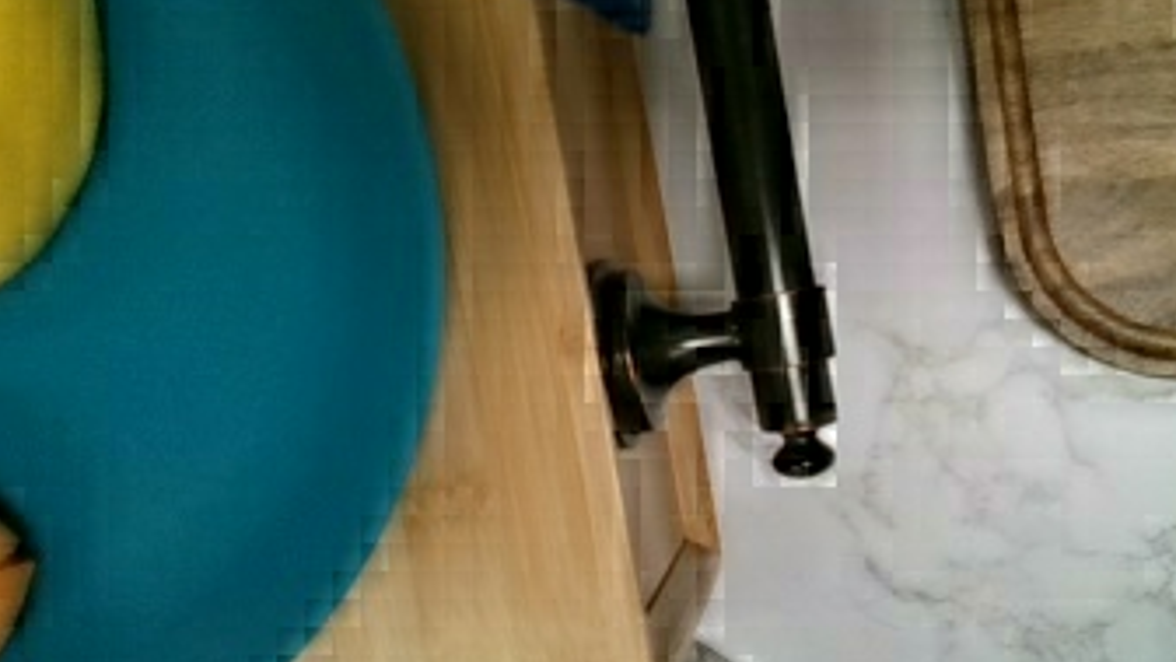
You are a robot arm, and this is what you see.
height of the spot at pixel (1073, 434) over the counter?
Its height is 0 cm.
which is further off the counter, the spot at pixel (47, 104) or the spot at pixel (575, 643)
The spot at pixel (47, 104) is higher.
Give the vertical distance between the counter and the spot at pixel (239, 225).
Its height is 13 cm.
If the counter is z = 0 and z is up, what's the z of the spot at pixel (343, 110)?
It's 14 cm up.
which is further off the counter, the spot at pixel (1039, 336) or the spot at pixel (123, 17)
It's the spot at pixel (123, 17).
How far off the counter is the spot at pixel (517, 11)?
Its height is 13 cm.
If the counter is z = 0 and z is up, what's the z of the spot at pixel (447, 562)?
Its height is 13 cm.
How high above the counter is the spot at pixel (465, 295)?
Its height is 13 cm.
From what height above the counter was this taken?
It's 37 cm up.
